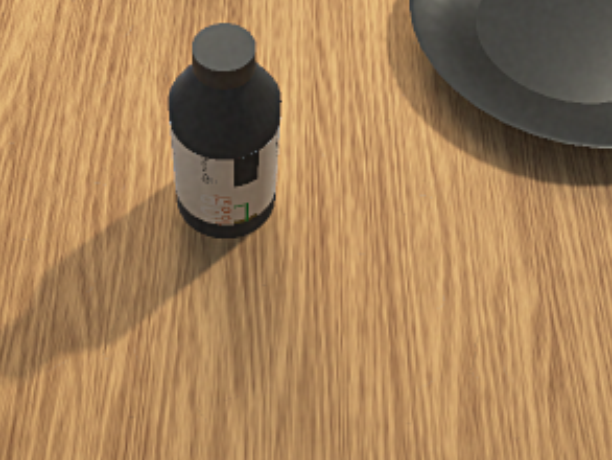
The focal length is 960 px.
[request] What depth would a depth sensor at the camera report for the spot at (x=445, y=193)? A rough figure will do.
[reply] 56 cm
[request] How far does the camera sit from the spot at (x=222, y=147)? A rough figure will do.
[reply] 46 cm
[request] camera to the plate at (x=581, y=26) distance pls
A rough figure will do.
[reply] 62 cm
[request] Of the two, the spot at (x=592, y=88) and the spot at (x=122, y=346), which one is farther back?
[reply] the spot at (x=592, y=88)
